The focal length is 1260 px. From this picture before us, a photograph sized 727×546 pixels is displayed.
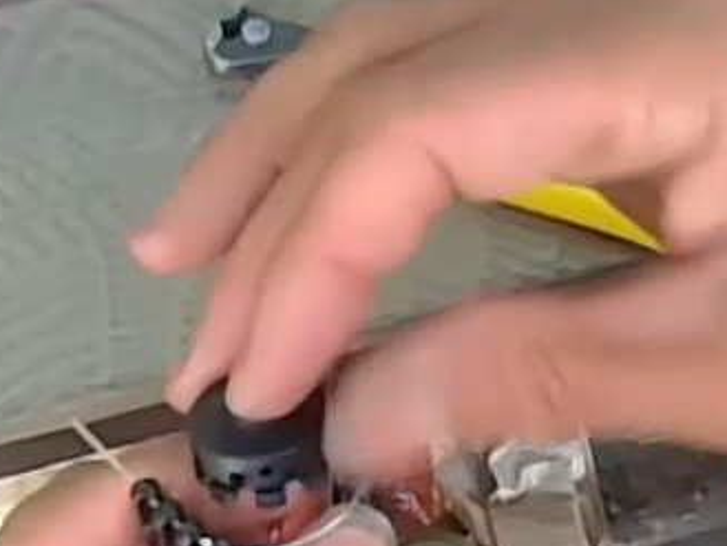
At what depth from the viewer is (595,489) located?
1203 millimetres

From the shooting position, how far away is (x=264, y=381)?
160 millimetres

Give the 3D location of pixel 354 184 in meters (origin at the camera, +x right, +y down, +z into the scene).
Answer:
(-0.001, -0.011, 0.152)

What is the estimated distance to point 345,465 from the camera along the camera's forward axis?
162 millimetres

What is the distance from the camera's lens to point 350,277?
0.157m

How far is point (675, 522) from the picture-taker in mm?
1201

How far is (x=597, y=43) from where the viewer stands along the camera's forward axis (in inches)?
5.93

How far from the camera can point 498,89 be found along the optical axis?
0.150m

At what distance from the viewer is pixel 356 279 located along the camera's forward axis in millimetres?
159

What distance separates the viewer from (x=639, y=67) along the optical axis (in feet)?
0.488
